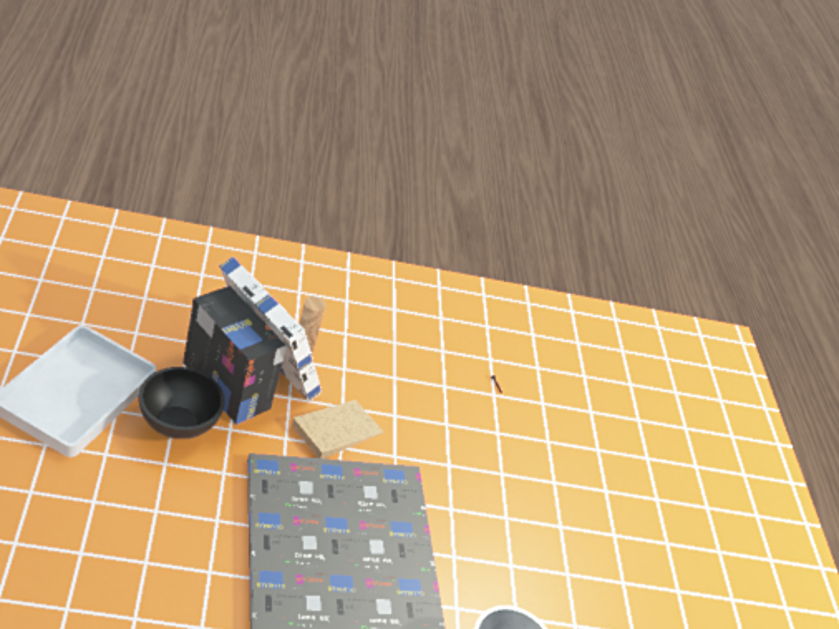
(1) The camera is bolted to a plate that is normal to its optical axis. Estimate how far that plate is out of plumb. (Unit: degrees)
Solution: about 40 degrees
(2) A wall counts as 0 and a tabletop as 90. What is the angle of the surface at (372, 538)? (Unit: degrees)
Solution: about 90 degrees
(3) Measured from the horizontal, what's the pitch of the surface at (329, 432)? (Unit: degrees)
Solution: about 8 degrees
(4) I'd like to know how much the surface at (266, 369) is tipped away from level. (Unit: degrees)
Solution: about 90 degrees
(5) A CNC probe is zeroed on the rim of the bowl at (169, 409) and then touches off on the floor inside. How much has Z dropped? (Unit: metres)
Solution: about 0.03 m
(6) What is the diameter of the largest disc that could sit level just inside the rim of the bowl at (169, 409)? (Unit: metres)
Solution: about 0.07 m
